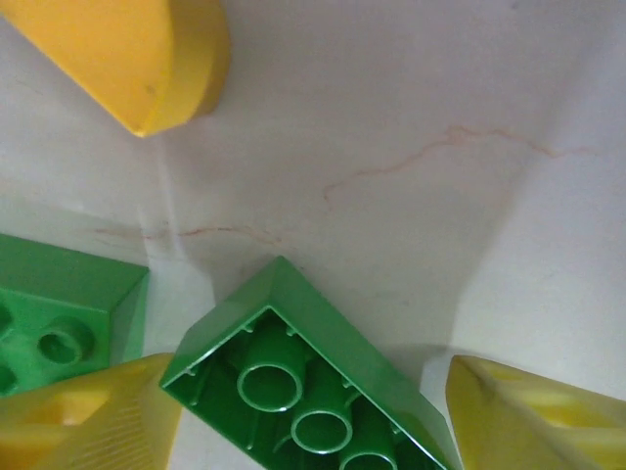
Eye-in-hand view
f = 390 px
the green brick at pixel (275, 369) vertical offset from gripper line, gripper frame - Up 1.0 cm
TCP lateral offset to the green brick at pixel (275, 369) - Left 0.9 cm
